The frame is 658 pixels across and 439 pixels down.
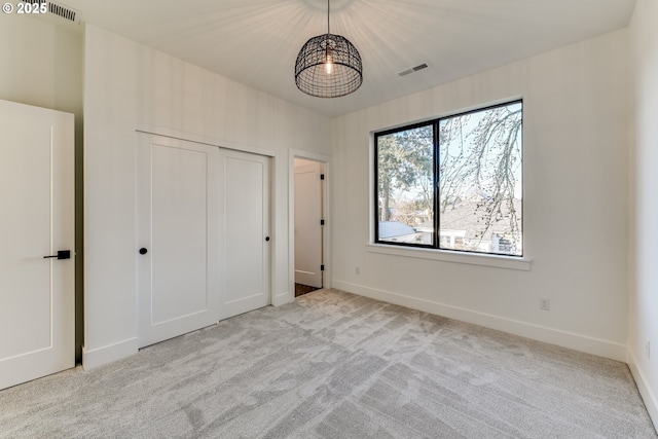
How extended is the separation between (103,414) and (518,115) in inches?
173

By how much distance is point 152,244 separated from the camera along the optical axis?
2748mm

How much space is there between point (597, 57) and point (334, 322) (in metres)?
3.61

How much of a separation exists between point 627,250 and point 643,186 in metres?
0.65

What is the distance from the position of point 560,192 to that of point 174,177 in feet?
12.6

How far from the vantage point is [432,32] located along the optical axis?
2436 millimetres

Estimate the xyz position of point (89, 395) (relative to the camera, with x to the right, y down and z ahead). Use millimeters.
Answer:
(-1686, 1240, 1969)

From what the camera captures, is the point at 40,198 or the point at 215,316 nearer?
the point at 40,198

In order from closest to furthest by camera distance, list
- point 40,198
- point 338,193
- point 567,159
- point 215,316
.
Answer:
point 40,198, point 567,159, point 215,316, point 338,193

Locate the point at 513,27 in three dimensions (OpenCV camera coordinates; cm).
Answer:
(157, -163, 237)

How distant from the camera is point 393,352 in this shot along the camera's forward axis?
8.43ft

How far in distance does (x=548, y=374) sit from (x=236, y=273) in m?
3.20

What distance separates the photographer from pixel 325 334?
292 cm

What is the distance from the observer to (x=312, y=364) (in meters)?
2.36

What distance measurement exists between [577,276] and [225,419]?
318 centimetres

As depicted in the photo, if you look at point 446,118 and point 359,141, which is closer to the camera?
point 446,118

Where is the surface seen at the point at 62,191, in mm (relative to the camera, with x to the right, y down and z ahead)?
(-2173, -226, 2273)

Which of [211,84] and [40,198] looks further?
[211,84]

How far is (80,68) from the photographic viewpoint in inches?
98.7

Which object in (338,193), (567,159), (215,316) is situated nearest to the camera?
(567,159)

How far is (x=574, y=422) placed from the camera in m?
1.72

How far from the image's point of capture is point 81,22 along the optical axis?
7.57ft

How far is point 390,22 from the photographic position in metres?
2.31
